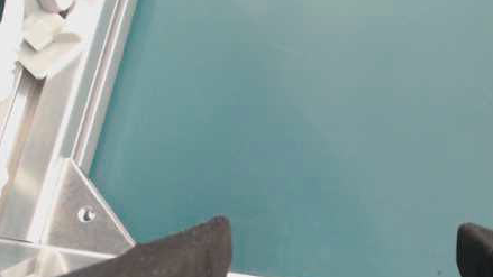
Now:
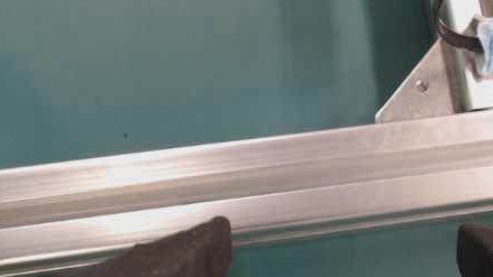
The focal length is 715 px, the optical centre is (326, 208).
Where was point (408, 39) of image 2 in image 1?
out of view
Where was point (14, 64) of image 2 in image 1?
[343, 169]
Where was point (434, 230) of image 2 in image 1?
out of view
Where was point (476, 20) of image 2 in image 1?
out of view
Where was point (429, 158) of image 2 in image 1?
out of view
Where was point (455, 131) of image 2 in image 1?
out of view
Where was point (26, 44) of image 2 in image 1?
[358, 152]
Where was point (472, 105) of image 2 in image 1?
out of view
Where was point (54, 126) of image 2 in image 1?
[370, 243]
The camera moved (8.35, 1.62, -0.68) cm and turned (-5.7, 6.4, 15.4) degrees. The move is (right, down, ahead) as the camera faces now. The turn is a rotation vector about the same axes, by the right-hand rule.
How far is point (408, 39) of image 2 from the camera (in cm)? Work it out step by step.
Match in image 1: out of view, so can't triangulate
Estimated depth: about 26.8 cm
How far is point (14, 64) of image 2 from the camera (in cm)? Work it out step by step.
Match in image 1: (343, 169)
Lens distortion: small
Without the rotation = (343, 169) rotated by (5.7, -6.4, -15.4) degrees = (243, 105)
Parallax in x = 243 - 14 = 229 px
Pixels from centre = 243 - 326 = -83 px
Depth = (focal length * move right - pixels from centre * move ahead) / parallax = (715 * 8.35 - (-83) * (-0.68)) / 229 = (5970.25 - 56.44) / 229 = 5913.81 / 229 = 25.8 cm
